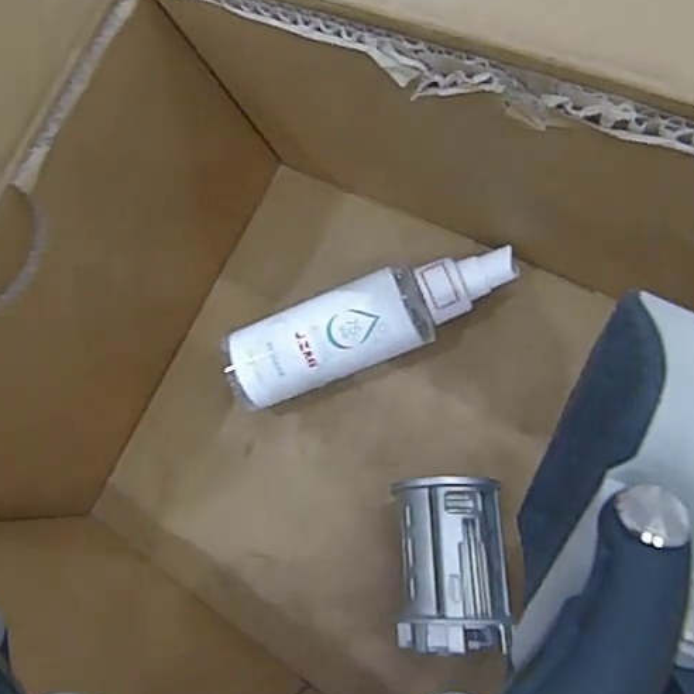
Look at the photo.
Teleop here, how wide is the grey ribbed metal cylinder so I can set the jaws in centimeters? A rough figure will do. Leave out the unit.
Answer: 4
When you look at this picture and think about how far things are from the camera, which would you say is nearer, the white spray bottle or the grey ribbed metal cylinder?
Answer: grey ribbed metal cylinder
